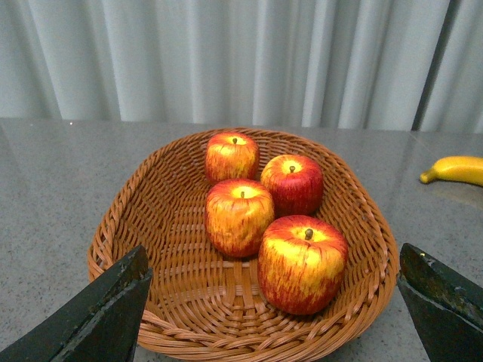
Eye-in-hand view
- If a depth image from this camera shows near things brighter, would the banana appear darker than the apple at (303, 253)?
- Yes
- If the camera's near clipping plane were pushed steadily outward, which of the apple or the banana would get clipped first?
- The apple
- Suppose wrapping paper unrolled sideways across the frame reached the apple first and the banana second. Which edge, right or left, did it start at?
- Left
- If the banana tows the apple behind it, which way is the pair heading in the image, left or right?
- Right
